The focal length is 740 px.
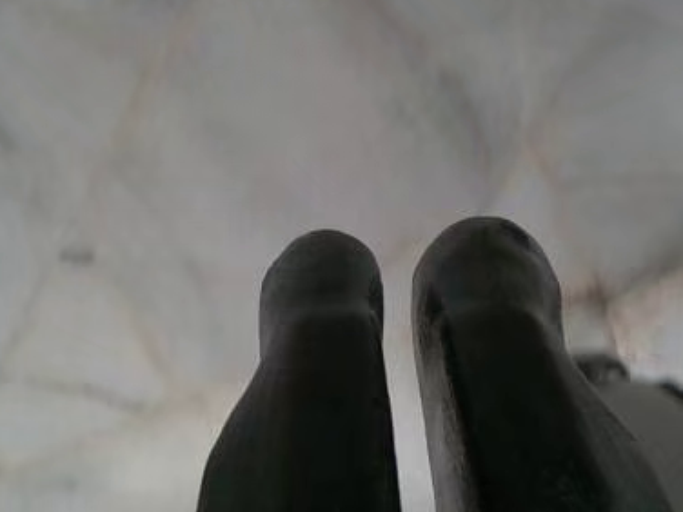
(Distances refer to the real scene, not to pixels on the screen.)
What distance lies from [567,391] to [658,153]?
55.8cm

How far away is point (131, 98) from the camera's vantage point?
611 millimetres

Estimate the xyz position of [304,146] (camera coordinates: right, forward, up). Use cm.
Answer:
(-3.0, 59.5, 8.9)

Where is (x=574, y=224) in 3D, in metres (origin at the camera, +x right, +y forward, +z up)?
(0.183, 0.579, 0.025)

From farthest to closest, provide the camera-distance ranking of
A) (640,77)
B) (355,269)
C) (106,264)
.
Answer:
1. (106,264)
2. (640,77)
3. (355,269)

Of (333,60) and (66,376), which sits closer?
(333,60)

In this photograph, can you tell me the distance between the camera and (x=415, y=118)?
0.582 m

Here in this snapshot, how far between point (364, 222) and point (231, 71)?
6.41 inches

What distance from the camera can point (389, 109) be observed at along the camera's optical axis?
0.583 m

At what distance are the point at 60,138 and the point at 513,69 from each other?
37.8cm

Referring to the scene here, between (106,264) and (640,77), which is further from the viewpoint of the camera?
(106,264)

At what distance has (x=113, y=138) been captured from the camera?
0.617 metres

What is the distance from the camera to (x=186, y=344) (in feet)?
2.082

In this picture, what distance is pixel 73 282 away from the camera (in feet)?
2.099

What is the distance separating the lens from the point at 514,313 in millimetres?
71

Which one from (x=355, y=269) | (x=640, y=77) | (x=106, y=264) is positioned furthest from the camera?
(x=106, y=264)

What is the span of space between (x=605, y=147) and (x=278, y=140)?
0.257 metres

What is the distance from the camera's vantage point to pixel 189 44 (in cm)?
59.9

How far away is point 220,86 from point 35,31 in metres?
0.169

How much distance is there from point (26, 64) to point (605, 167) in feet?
1.589

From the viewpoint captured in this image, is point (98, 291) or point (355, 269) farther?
point (98, 291)

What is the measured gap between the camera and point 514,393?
6.4 cm

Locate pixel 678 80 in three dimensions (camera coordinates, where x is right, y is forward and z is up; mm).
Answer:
(257, 558, 134)
